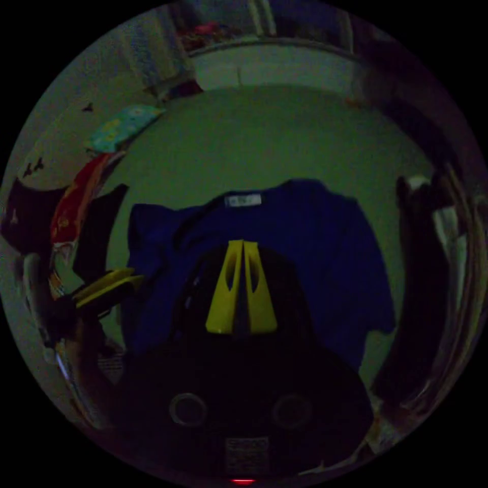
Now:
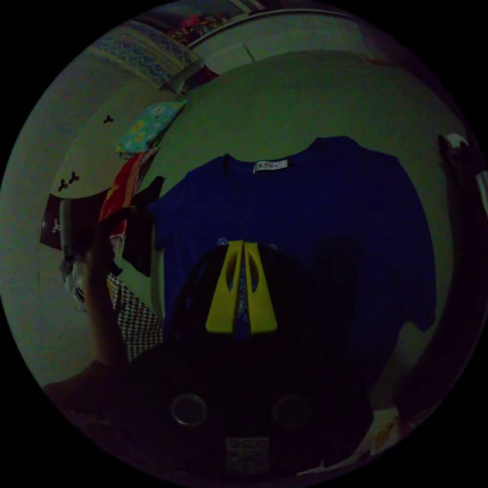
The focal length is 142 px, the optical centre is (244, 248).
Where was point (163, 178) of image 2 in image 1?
[127, 187]
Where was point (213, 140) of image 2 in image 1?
[185, 157]
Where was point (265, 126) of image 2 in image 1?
[239, 153]
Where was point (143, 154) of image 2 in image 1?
[109, 156]
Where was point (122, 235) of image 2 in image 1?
[73, 243]
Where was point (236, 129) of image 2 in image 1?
[210, 151]
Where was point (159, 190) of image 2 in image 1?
[121, 200]
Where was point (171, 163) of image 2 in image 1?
[136, 173]
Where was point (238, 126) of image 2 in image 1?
[212, 148]
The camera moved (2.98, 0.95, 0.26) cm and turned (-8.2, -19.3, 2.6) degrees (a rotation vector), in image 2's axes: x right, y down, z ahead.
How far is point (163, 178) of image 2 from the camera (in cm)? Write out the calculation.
Match in image 1: (127, 187)
Lens distortion: too large to triangulate
Depth by eye ≈ 55.6 cm
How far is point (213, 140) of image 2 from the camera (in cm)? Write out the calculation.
Match in image 1: (185, 157)
Lens distortion: too large to triangulate
Depth by eye ≈ 43.1 cm
